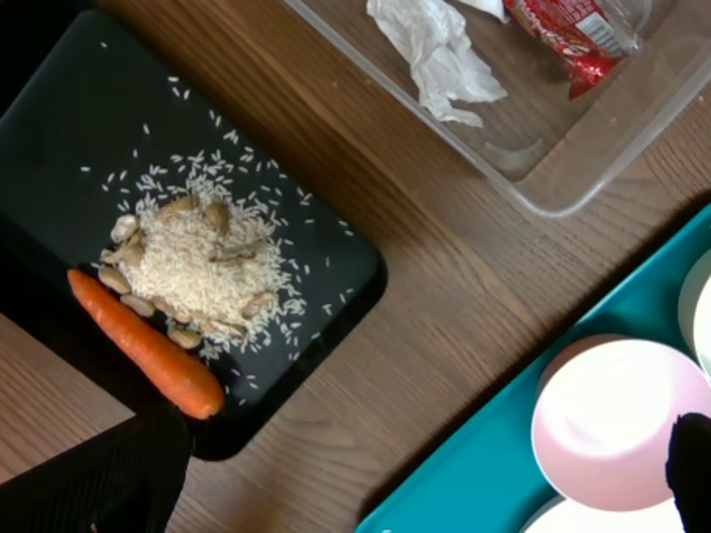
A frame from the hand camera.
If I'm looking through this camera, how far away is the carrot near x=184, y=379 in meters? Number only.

0.330

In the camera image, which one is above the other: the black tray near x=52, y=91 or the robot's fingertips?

the black tray near x=52, y=91

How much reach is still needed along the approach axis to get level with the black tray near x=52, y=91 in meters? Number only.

0.259

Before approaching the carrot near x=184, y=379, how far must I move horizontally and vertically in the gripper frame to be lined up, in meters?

left by 0.161; down by 0.147

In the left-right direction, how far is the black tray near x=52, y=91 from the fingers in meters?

left by 0.240

